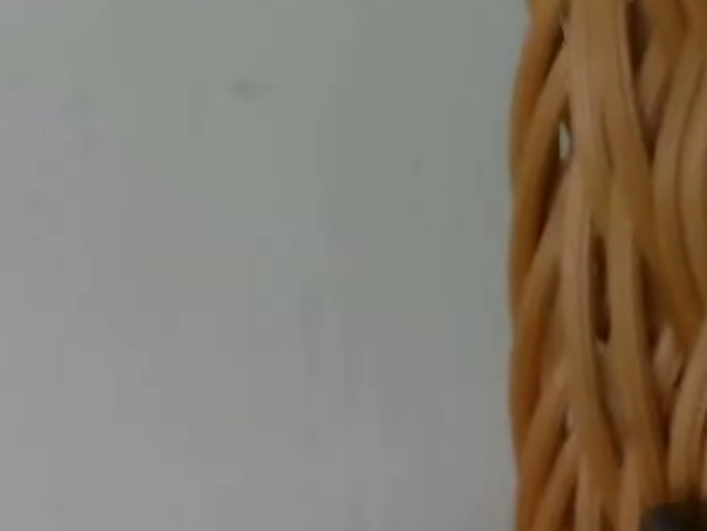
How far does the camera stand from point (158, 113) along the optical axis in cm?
18.0

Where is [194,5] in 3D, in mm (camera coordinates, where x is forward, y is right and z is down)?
(180, -20, -32)

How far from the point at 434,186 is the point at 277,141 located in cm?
2.5

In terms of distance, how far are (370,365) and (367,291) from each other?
0.033 feet

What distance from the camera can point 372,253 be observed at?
19.7 centimetres

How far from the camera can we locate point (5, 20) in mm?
169

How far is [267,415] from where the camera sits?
193 millimetres

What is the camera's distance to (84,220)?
17.7 centimetres

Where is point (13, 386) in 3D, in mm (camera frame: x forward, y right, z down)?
(176, -41, 15)

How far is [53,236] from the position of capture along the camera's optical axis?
0.18 metres

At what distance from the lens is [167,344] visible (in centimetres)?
18.5

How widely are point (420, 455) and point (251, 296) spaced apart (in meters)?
0.04

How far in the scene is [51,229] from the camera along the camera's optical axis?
0.17m

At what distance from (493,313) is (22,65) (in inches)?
3.01

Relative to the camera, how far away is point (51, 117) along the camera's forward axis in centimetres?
17.3

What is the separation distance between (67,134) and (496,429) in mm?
77

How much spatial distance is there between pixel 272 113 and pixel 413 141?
0.02m

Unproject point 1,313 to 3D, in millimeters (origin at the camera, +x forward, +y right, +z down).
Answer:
(174, -42, 6)
